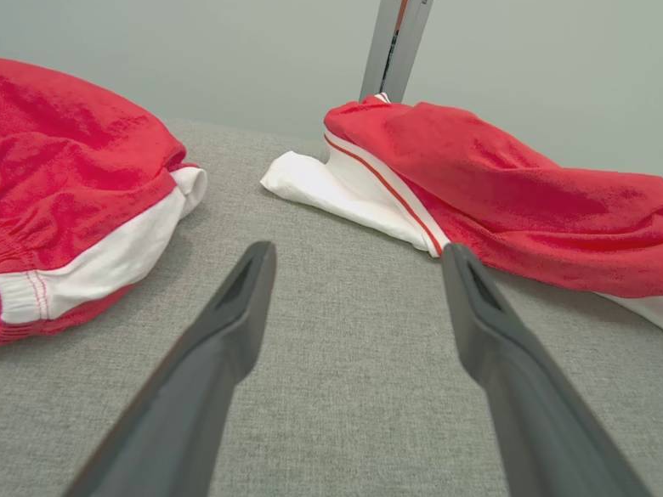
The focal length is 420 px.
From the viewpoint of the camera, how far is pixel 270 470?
0.18 m

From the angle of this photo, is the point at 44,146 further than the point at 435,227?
No

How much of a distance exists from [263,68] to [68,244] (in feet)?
1.81

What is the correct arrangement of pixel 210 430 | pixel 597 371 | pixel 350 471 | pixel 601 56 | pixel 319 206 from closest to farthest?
pixel 210 430 < pixel 350 471 < pixel 597 371 < pixel 319 206 < pixel 601 56

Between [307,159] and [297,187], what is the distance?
0.03 metres

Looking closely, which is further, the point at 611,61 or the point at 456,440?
the point at 611,61

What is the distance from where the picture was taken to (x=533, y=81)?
0.70 meters

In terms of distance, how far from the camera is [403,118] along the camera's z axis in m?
0.30

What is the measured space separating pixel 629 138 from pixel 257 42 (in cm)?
72.3

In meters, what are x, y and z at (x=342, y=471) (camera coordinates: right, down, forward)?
(0.005, 0.096, 0.181)

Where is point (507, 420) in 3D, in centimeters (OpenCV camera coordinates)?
(2.9, 2.8, 6.9)

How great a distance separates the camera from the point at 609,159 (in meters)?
0.80

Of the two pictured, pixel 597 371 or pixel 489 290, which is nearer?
pixel 489 290

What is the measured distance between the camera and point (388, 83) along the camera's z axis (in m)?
0.69

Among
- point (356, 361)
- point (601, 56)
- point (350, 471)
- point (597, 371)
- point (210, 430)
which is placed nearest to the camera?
point (210, 430)

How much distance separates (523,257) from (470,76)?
0.52 m

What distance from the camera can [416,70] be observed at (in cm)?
67.8

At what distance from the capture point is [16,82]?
9.14 inches

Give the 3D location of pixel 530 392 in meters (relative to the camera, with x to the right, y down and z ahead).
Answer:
(0.032, 0.023, 0.066)

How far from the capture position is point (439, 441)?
0.20 meters

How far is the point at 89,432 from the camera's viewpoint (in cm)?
17.6

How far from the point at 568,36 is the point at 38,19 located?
32.34 inches

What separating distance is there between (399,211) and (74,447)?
236 mm
